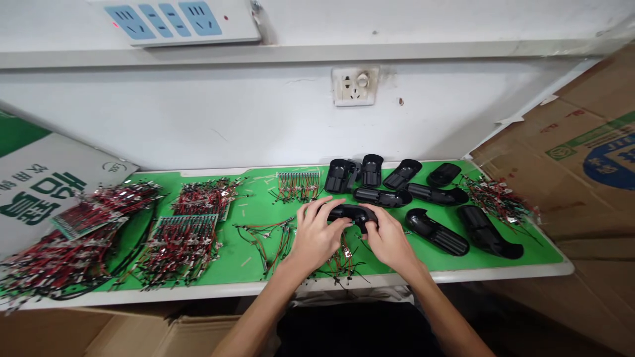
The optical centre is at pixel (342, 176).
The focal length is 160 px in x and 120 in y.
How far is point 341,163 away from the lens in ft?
1.514

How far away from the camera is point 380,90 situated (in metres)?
0.316

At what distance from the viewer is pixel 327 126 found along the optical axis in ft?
1.291

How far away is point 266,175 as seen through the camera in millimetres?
473

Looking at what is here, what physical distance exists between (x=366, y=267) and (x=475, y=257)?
0.733 ft

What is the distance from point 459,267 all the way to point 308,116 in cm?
52.5

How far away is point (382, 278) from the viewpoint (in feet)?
0.971

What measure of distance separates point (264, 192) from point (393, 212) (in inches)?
13.62

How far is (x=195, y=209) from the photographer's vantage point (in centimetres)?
38.3

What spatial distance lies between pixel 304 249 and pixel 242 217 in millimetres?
228

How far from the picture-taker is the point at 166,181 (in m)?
0.466

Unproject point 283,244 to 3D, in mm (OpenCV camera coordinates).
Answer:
(-125, 190, 331)

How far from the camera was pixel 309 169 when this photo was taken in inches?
18.92

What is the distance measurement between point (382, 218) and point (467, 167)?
39.7cm

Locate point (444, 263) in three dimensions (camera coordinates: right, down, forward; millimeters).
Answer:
(203, 228, 310)

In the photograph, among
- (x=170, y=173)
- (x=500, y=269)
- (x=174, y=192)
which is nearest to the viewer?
(x=500, y=269)

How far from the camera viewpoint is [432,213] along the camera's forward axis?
1.263ft

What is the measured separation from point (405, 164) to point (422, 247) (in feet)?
0.922

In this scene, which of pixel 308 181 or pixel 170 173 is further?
pixel 170 173

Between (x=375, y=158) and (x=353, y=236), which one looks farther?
(x=375, y=158)

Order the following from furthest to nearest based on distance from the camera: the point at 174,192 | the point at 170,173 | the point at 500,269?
the point at 170,173 > the point at 174,192 > the point at 500,269

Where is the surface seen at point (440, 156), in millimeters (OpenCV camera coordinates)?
(330, -90, 525)

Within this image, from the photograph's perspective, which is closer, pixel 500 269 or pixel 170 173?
pixel 500 269
